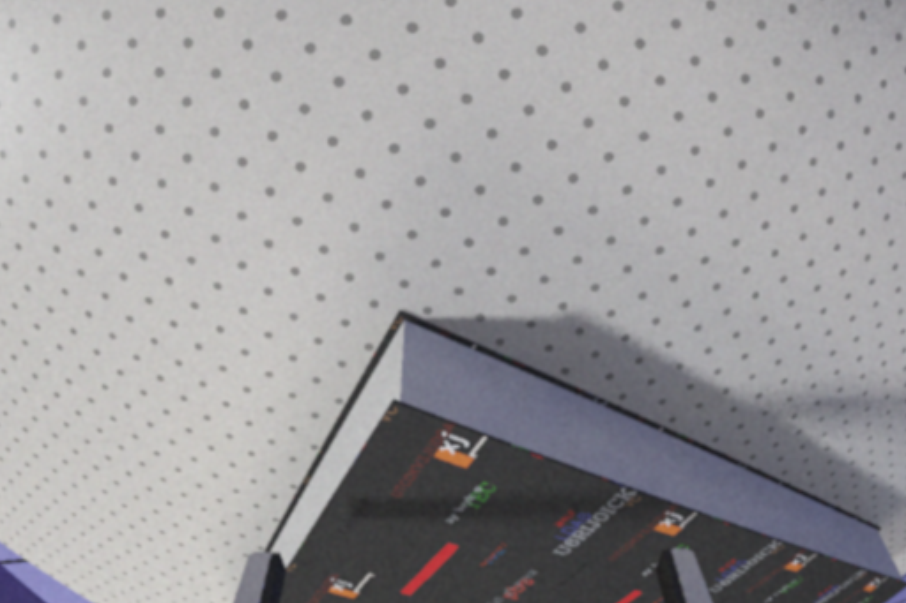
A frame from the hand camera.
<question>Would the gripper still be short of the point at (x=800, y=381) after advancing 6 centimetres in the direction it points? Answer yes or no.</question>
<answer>No</answer>
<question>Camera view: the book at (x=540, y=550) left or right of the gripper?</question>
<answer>right</answer>
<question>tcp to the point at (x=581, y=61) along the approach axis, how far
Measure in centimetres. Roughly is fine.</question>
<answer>5</answer>
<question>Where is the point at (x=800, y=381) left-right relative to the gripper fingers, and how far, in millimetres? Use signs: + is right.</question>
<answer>97</answer>
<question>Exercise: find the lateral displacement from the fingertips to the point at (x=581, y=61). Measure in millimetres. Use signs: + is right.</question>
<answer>19</answer>
